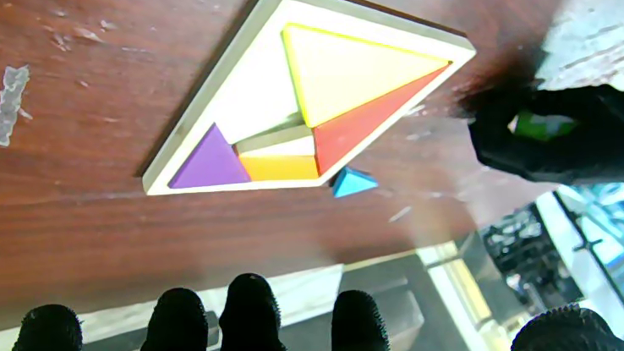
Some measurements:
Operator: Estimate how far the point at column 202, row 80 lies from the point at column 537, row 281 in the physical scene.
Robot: 80.1 inches.
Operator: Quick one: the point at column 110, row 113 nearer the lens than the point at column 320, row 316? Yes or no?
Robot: Yes.
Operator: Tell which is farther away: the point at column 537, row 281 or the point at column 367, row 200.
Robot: The point at column 537, row 281.
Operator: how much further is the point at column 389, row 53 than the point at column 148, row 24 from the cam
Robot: 3.3 inches.
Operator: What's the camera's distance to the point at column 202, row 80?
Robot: 9.2 inches.
